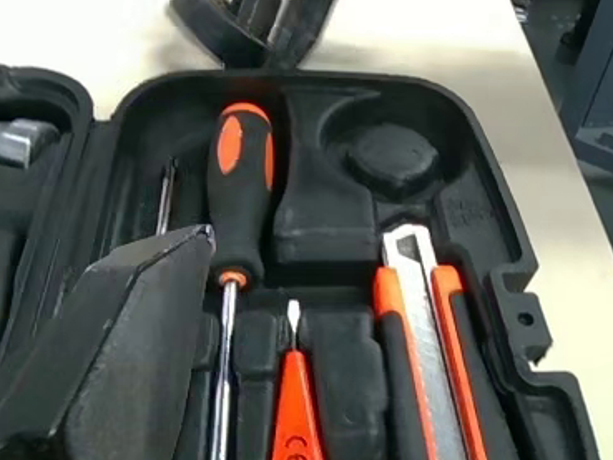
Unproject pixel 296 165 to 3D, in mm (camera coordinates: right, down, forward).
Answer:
(-3, -24, 244)

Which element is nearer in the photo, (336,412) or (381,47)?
(336,412)

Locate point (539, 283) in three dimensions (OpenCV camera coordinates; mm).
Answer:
(86, 20, 237)

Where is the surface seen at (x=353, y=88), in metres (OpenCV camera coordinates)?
(0.020, -0.059, 0.270)

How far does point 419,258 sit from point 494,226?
0.097 ft

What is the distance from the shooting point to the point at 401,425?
18.0 centimetres

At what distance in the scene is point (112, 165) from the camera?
0.234m

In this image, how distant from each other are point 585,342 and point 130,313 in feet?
0.617

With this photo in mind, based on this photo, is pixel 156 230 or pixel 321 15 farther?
pixel 321 15

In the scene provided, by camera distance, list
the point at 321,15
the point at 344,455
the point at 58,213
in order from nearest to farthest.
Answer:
the point at 344,455 → the point at 58,213 → the point at 321,15

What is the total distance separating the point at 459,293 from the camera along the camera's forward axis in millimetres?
211

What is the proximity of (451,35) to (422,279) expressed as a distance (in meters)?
0.179

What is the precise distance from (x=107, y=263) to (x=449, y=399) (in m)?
0.132

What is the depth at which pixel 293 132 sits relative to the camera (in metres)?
0.256

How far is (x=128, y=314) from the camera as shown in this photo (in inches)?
2.93

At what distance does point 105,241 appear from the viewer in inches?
8.57

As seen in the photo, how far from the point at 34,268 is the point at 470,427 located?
0.135 metres

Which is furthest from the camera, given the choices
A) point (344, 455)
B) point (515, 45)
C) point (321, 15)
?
point (515, 45)

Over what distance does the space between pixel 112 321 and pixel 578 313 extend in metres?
0.197

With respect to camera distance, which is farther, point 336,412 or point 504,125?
point 504,125

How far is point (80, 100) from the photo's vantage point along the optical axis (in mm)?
256

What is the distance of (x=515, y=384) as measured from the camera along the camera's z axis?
0.187m

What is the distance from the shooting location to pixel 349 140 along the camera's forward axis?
0.858 feet
